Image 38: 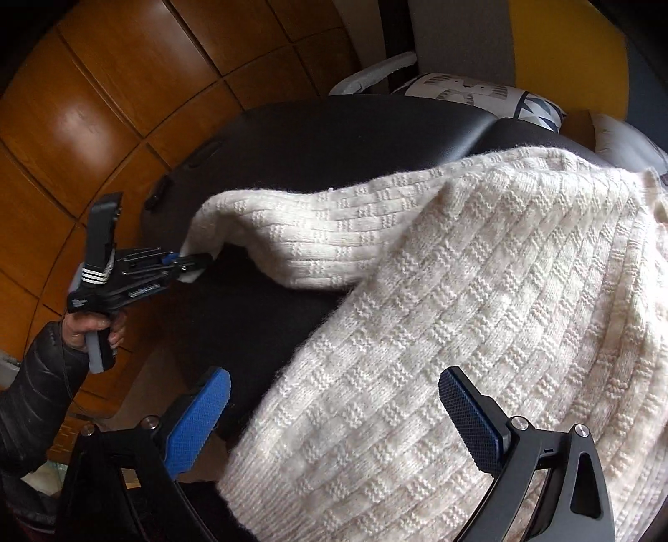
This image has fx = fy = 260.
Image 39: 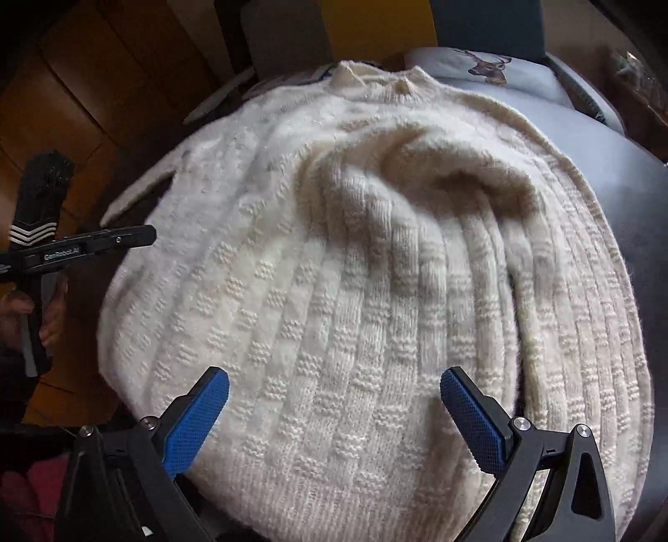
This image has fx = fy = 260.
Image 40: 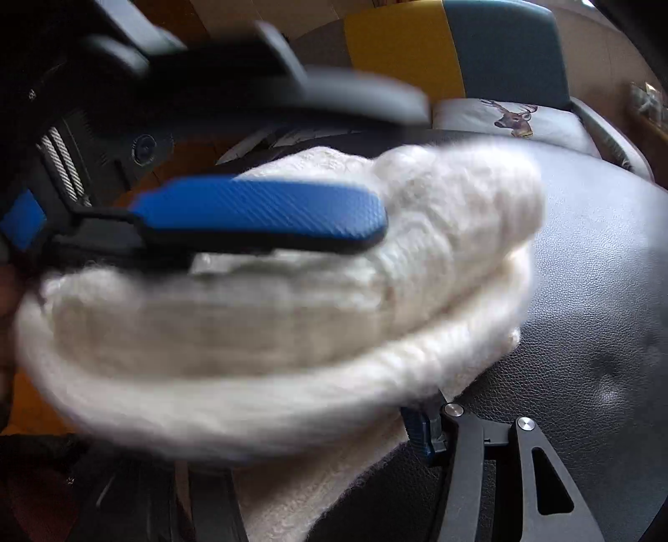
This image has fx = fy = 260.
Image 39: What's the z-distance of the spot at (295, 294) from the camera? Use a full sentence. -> The distance between the lens and the spot at (295, 294) is 16.3 cm.
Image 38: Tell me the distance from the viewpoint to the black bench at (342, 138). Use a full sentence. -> From where the picture was taken, the black bench at (342, 138) is about 35.2 cm away.
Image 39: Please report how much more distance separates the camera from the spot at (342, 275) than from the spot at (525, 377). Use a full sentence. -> Relative to the spot at (525, 377), the spot at (342, 275) is further back by 5.5 cm.
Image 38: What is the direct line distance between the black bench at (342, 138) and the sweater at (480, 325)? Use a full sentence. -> The 3D distance between the black bench at (342, 138) and the sweater at (480, 325) comes to 34.4 cm.
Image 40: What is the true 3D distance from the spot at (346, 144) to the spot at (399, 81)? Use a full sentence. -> The direct distance between the spot at (346, 144) and the spot at (399, 81) works out to 62.9 cm.
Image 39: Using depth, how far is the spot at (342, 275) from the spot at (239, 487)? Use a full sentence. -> The spot at (342, 275) and the spot at (239, 487) sit about 15.2 cm from each other.
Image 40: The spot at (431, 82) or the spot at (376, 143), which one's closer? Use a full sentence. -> The nearer to the camera, of the spot at (376, 143) and the spot at (431, 82), is the spot at (376, 143).
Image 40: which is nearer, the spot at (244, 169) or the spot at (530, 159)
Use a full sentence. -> Comparing the spot at (244, 169) and the spot at (530, 159), the smaller distance from the camera belongs to the spot at (530, 159).
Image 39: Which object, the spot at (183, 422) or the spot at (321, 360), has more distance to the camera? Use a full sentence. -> From the camera's viewpoint, the farther of the spot at (183, 422) and the spot at (321, 360) is the spot at (321, 360).
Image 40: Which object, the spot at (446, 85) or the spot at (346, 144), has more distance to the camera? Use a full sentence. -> Comparing the spot at (346, 144) and the spot at (446, 85), the more distant object is the spot at (446, 85).
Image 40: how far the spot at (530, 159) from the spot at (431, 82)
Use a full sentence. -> distance from the spot at (530, 159) to the spot at (431, 82) is roughly 68.6 cm
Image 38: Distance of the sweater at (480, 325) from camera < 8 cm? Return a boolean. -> false
